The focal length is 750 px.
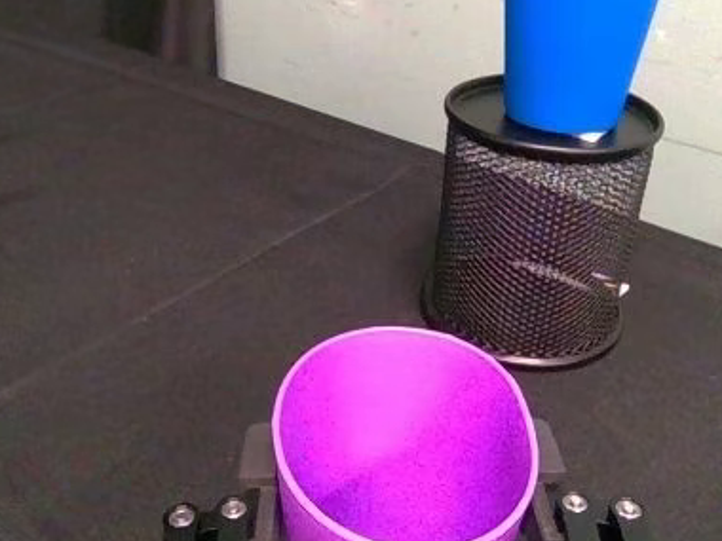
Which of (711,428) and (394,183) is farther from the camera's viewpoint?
(394,183)

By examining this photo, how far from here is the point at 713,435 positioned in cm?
28.3

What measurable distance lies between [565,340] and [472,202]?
7.0 centimetres

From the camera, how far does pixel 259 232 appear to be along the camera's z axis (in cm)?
39.8

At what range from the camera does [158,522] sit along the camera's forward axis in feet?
0.783

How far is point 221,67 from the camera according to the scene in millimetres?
1040

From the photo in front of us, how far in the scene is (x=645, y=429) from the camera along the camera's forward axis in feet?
0.933

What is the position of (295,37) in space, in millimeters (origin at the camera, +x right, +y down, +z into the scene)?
(-84, -299, 934)

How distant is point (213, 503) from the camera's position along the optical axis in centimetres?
24.6

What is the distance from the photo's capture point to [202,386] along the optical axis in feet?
0.961

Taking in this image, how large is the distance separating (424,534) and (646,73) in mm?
585

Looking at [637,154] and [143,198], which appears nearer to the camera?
[637,154]

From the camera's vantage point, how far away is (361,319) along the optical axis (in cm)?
33.6

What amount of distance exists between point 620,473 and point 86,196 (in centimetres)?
31.7

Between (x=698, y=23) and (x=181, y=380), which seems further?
(x=698, y=23)

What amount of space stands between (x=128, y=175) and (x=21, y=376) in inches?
7.40

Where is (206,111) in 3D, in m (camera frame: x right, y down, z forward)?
(-0.117, -0.121, 0.554)

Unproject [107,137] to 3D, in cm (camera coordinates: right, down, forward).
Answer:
(-17.4, -9.1, 50.3)

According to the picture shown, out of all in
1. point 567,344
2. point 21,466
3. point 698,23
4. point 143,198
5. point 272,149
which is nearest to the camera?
point 21,466

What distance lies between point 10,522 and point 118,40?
31.42 inches

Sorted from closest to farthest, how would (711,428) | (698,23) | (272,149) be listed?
1. (711,428)
2. (272,149)
3. (698,23)

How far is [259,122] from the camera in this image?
53.5 centimetres

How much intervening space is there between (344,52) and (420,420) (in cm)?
77.9
